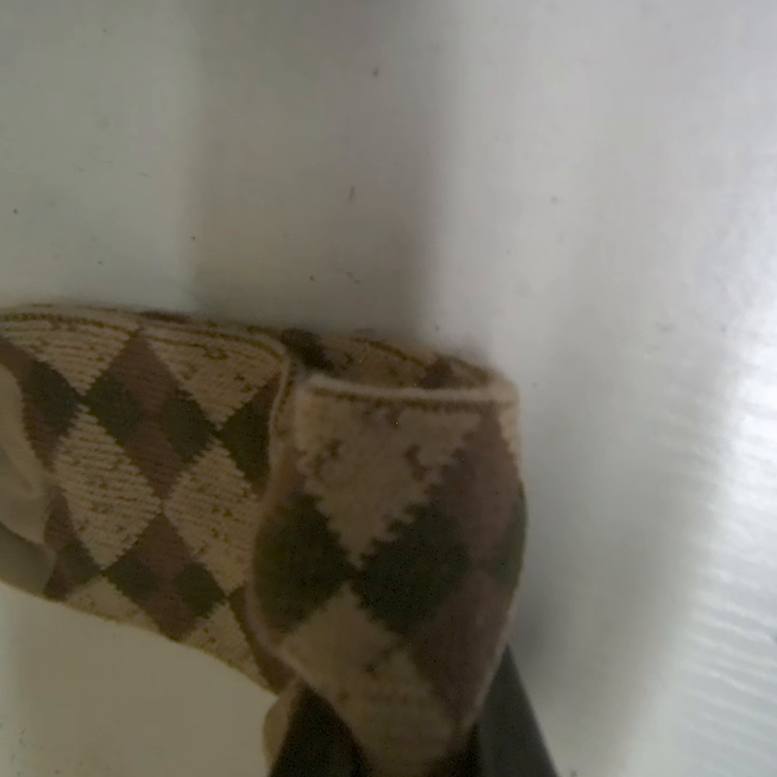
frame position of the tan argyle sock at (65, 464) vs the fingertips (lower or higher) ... Higher
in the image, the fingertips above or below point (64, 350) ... Below
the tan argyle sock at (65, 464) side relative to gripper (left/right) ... Left
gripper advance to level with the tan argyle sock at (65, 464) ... 3.4cm
